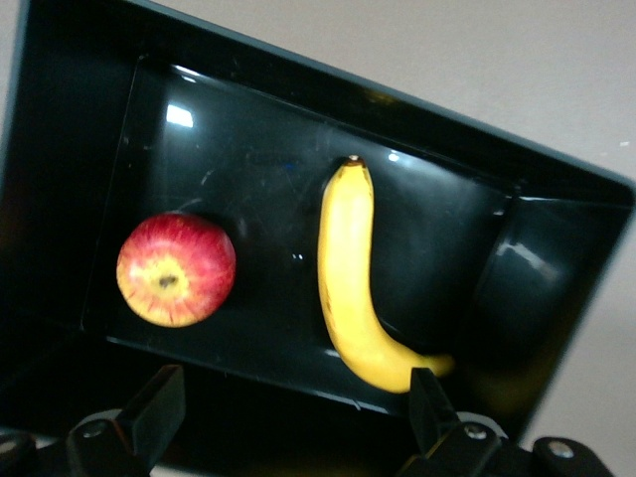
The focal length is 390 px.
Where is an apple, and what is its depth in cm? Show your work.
Location: (176, 269)
Opposite edges: (117, 265), (235, 276)
Size in the image = √((235 − 117)² + (276 − 265)²) = 119 px
True size ≈ 7.1 cm
Distance from the camera = focal length × true size ÷ size in the image = 390 × 7.1 ÷ 119 = 23.3 cm
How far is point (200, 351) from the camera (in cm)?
31.8
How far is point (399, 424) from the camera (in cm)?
33.1
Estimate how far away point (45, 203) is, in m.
0.219
